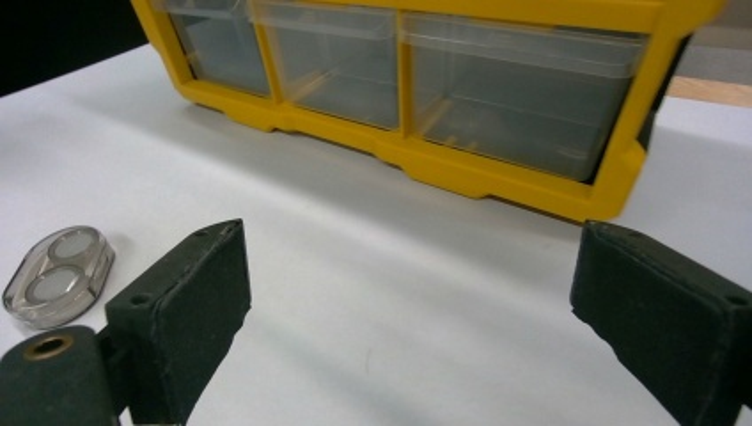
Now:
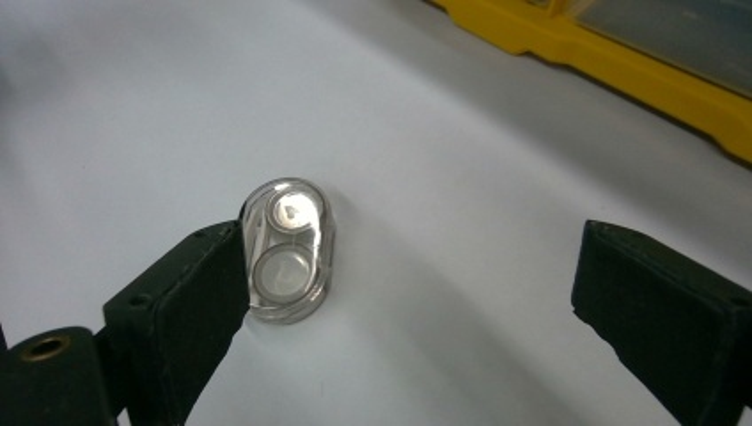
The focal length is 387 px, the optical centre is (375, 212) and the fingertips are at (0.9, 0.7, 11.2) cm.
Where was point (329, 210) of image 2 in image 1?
[106, 244]
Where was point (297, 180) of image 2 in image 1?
[81, 226]
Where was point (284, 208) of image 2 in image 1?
[65, 244]
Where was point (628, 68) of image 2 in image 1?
[323, 124]
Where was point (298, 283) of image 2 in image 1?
[65, 289]
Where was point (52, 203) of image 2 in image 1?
out of view
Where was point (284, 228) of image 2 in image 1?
[61, 256]
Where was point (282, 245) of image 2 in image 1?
[58, 267]
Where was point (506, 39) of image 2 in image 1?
[259, 123]
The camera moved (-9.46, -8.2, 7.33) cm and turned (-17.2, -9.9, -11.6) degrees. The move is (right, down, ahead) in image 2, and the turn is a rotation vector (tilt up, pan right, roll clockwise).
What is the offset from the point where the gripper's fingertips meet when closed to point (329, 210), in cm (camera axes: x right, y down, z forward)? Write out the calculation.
Same point in image 1: (106, 244)
Lens distortion: small
Without the rotation = (106, 244) rotated by (17.2, 9.9, 11.6) degrees = (198, 84)
Disparity in x = 198 - 329 = -131 px
Pixels from centre = 198 - 375 = -177 px
Depth = (focal length × move right - pixels from centre × move ahead) / disparity = (387 × (-9.46) - (-177) × 7.33) / (-131) = (-3661.02 - (-1297.41)) / (-131) = -2363.61 / (-131) = 18.0 cm
Right of the camera = (x - centre x) × depth / focal length = (329 - 375) × 18.0 / 387 = -2.1 cm
Down from the camera = (y - centre y) × depth / focal length = (210 - 212) × 18.0 / 387 = -0.1 cm
Offset = (right, down, depth) - fingertips = (-2.1, -0.1, 18.0) - (0.9, 0.7, 11.2) = (-3.0, -0.8, 6.8) cm
Between the fingers? no
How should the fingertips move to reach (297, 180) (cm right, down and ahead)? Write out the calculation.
Same point in image 1: (81, 226)
Lens distortion: small
Without the rotation = (81, 226) rotated by (17.2, 9.9, 11.6) degrees = (177, 62)
Disparity in x = 177 - 297 = -120 px
Pixels from centre = 177 - 375 = -198 px
Depth = (focal length × move right - pixels from centre × move ahead) / disparity = (387 × (-9.46) - (-198) × 7.33) / (-120) = (-3661.02 - (-1451.34)) / (-120) = -2209.68 / (-120) = 18.4 cm
Right of the camera = (x - centre x) × depth / focal length = (297 - 375) × 18.4 / 387 = -3.7 cm
Down from the camera = (y - centre y) × depth / focal length = (180 - 212) × 18.4 / 387 = -1.5 cm
Offset = (right, down, depth) - fingertips = (-3.7, -1.5, 18.4) - (0.9, 0.7, 11.2) = (-4.6, -2.2, 7.2) cm
Between the fingers? no
